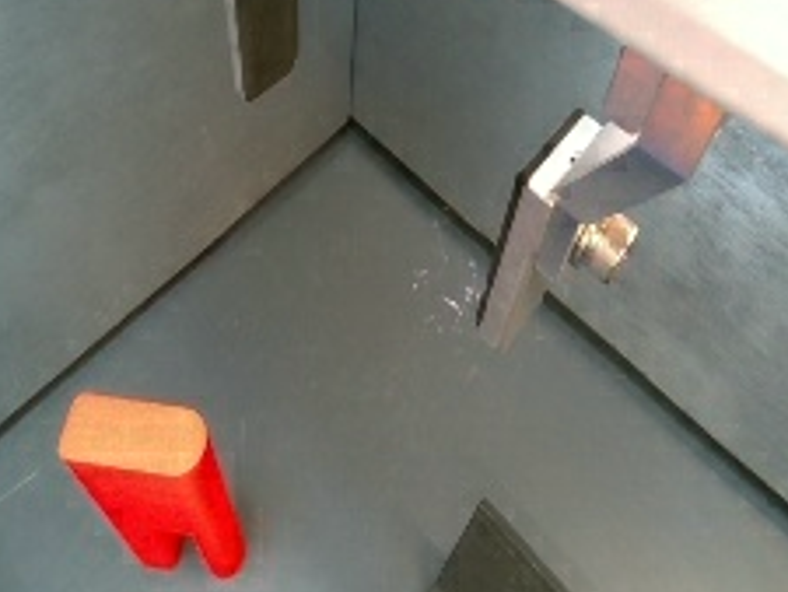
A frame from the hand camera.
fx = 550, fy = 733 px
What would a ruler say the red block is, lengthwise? Estimated 9.8 centimeters.
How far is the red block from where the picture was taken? 18.9 centimeters, roughly.
